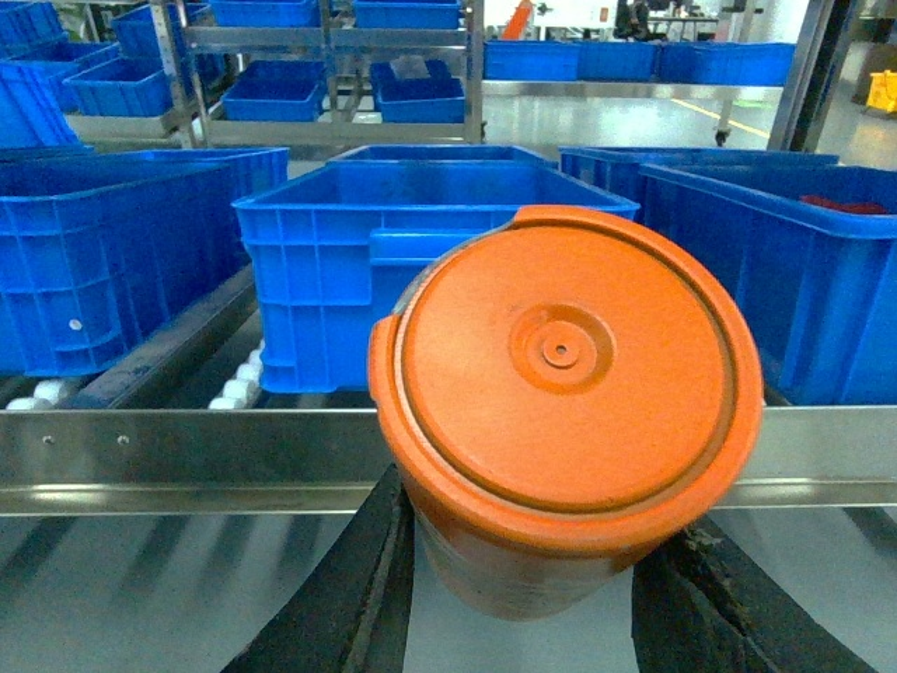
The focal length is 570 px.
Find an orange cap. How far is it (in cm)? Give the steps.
Location: (568, 382)
Edges: (441, 262), (700, 514)
Span in the image = sqrt((700 - 441)**2 + (514 - 262)**2) = 361 px
Physical span ~ 4.1 cm
Depth = focal length * physical span / span in the image = 570 * 4.1 / 361 = 6.5 cm
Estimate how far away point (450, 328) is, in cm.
6.6
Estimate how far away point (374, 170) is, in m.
0.818
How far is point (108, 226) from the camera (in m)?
0.517
